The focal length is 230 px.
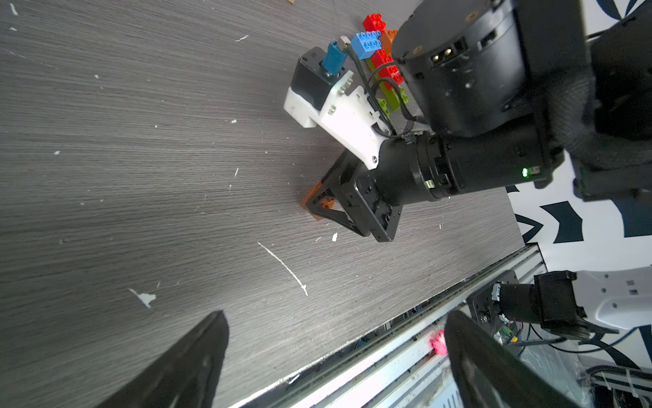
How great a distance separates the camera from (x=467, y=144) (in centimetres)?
14.9

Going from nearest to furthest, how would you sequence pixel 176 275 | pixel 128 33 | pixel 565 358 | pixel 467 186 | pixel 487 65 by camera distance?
pixel 487 65 → pixel 467 186 → pixel 176 275 → pixel 128 33 → pixel 565 358

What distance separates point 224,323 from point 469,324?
0.308 ft

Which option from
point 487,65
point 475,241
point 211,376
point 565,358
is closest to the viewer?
point 211,376

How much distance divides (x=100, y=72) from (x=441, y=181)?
307 millimetres

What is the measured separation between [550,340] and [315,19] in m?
0.649

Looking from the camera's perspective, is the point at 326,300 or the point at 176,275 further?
the point at 326,300

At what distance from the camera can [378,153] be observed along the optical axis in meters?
0.190

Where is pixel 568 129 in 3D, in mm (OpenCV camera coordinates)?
(118, -31, 113)

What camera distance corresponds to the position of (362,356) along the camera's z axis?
27.0 cm

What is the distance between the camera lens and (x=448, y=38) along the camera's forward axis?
0.099 meters

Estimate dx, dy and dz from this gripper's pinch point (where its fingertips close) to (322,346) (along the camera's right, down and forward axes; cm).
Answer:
(-1.0, 10.5, 15.6)

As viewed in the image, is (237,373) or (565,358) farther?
(565,358)

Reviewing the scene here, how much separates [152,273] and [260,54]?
0.891 ft

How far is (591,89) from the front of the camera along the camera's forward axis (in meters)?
0.102

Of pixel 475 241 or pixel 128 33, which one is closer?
pixel 128 33

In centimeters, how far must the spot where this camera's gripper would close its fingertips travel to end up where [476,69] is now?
12.4

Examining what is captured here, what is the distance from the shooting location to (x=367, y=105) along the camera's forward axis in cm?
19.5

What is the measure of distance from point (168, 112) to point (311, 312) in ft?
0.809

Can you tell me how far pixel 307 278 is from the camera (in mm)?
261

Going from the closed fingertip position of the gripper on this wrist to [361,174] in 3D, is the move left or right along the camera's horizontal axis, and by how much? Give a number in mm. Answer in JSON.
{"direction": "right", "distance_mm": 24}

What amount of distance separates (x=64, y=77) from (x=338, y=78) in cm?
23.1

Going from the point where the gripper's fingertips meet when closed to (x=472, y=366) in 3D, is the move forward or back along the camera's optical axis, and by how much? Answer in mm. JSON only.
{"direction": "back", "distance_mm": 21}

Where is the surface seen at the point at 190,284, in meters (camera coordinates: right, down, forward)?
(-0.125, 0.073, 0.201)

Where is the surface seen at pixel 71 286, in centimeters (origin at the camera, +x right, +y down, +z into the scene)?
(-18.8, 6.1, 16.4)

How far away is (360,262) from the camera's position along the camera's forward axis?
0.308m

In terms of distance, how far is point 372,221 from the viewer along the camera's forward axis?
0.611 feet
